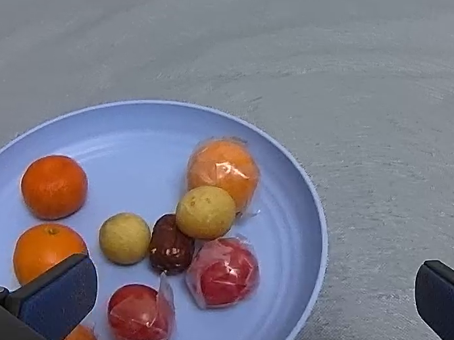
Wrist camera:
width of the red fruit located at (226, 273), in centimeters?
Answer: 3 centimeters
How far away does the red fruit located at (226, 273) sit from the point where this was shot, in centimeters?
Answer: 21 centimeters
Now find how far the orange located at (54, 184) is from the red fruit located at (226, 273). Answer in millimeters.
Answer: 107 millimeters
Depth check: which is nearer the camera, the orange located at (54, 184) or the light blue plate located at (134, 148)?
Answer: the orange
